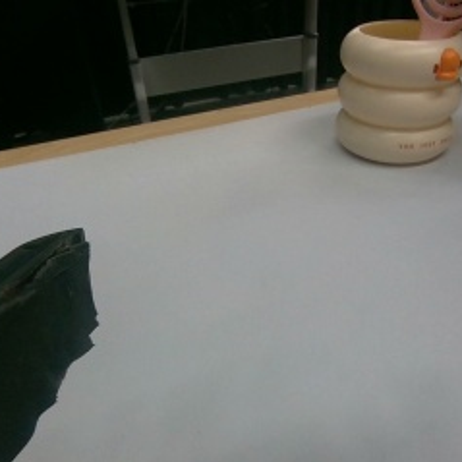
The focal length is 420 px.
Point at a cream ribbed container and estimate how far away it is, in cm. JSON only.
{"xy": [401, 86], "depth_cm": 31.1}
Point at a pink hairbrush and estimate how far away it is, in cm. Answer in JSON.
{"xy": [439, 24], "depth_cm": 31.3}
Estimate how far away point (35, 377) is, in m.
0.069
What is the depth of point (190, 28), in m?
1.757
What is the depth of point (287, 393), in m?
0.187
